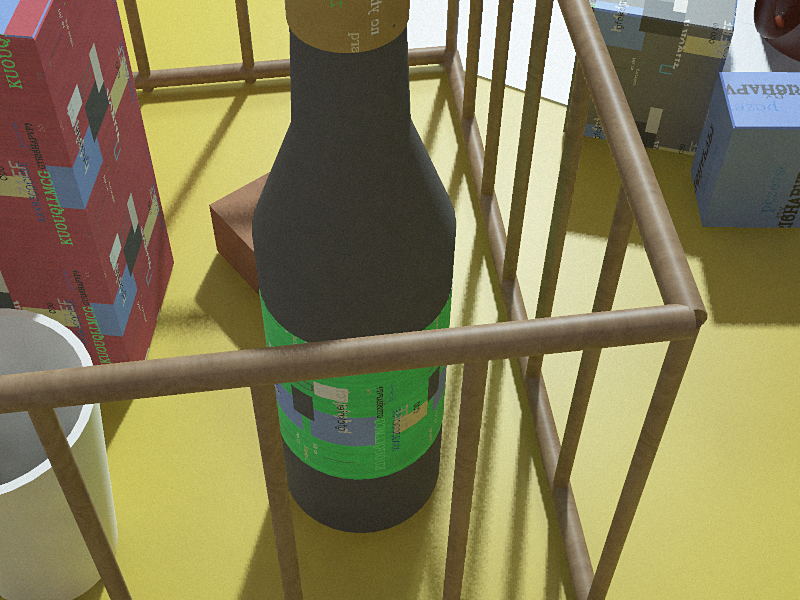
The camera is separated from the spot at pixel (21, 313) by 0.375 m.
A straight line from the spot at pixel (21, 313) to the spot at pixel (614, 111) would be 0.196 m long.
From where the picture was taken, the spot at pixel (614, 111) is about 0.316 m away.
